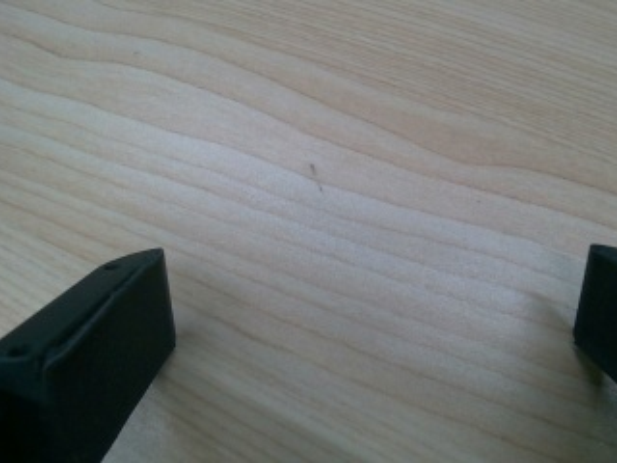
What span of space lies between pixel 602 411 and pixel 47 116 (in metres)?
0.173

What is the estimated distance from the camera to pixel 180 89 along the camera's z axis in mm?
134

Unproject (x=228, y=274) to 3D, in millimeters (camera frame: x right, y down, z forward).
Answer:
(-21, 12, 113)

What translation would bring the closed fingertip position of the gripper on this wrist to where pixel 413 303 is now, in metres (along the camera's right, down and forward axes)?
(0.010, 0.010, -0.004)

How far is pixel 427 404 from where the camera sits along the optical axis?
0.323 ft

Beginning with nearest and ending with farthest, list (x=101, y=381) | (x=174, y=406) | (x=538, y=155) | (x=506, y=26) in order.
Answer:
(x=101, y=381), (x=174, y=406), (x=538, y=155), (x=506, y=26)

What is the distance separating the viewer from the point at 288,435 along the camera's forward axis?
0.098 metres

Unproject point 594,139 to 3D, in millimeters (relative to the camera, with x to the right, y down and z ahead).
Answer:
(86, -28, 119)

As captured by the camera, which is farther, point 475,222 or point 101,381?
point 475,222

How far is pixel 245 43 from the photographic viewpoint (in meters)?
0.142

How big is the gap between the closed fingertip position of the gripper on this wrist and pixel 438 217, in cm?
2.4

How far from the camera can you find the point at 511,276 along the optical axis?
10.8 cm

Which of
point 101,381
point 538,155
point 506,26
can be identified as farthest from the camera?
point 506,26

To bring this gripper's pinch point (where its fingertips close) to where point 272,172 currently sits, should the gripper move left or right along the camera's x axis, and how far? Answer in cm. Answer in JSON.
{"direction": "left", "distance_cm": 2.7}

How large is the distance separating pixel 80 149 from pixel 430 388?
4.62 inches

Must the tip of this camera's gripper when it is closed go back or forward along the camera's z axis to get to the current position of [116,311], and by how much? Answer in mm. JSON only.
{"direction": "back", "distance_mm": 44}

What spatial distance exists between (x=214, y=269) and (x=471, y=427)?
0.075 meters

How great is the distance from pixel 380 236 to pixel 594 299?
53 mm

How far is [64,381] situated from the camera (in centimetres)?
5.6

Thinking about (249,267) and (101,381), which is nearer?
(101,381)

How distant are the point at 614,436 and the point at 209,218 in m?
0.115

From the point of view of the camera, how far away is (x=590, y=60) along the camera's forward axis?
0.131 meters

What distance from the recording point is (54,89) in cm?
13.6

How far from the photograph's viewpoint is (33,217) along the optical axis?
0.119 metres

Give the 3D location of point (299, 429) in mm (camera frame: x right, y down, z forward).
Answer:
(-2, 46, 98)

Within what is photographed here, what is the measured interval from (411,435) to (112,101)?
12.7cm

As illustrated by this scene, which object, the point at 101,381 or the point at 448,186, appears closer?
the point at 101,381
